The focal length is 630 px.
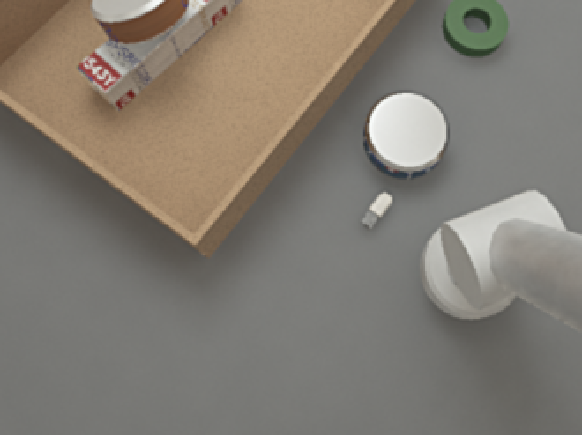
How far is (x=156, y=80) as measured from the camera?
2.148 feet

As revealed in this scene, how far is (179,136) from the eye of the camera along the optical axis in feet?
2.10

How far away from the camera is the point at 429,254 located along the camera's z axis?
0.58 metres

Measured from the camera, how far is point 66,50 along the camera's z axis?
665 mm

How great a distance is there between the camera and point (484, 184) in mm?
623

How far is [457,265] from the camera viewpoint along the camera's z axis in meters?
0.49

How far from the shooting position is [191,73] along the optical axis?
0.66m

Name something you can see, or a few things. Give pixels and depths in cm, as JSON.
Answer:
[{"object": "can", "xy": [406, 134], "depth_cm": 60.0}]

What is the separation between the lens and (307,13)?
0.67 meters
